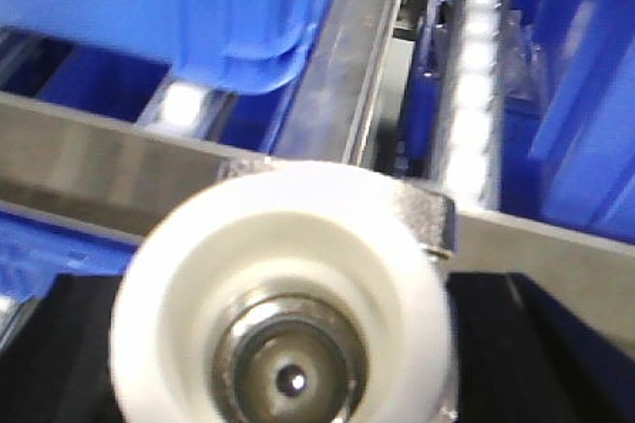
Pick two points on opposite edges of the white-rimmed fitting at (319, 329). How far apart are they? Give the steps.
Actual size: about 4.2 cm
Endpoints: (111, 329), (452, 329)
Apparent size = 452 - 111 = 341 px
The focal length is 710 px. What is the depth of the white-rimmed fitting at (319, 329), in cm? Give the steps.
Distance = focal length * actual size / apparent size = 710 * 4.2 / 341 = 8.7 cm
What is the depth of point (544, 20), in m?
0.457
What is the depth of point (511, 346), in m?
0.092
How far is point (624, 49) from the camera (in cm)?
28.9
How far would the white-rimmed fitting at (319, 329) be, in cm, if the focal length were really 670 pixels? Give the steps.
Distance = focal length * actual size / apparent size = 670 * 4.2 / 341 = 8.3 cm
